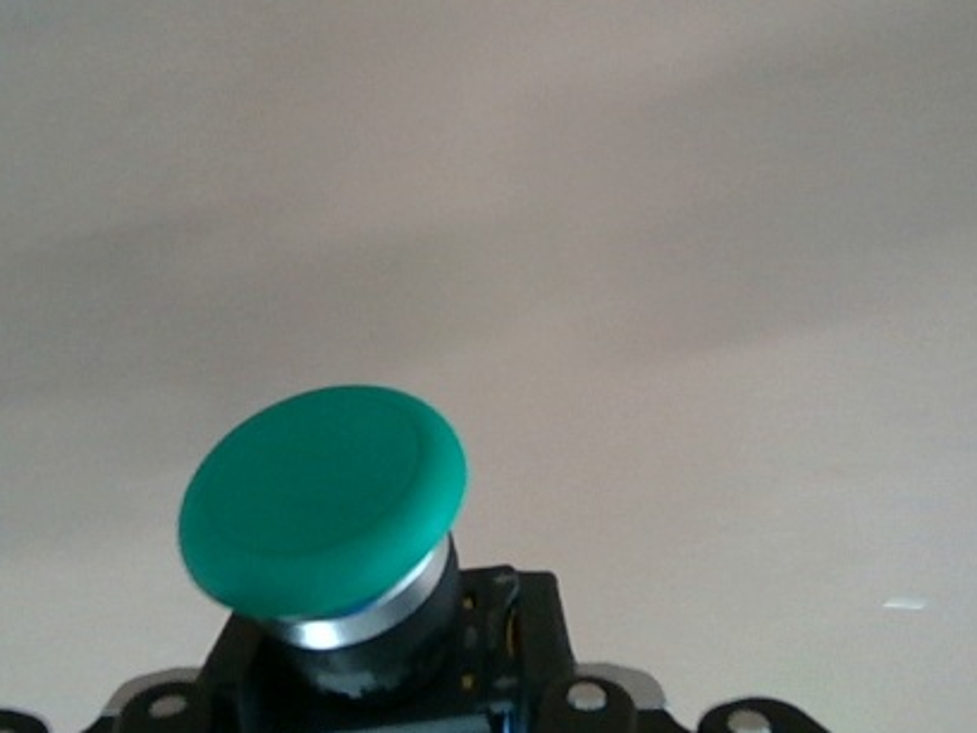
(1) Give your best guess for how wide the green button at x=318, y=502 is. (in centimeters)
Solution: A gripper closing on the green button at x=318, y=502 needs an opening of about 3.6 centimeters.
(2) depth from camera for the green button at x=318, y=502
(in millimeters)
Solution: The distance from the camera to the green button at x=318, y=502 is 111 millimeters.
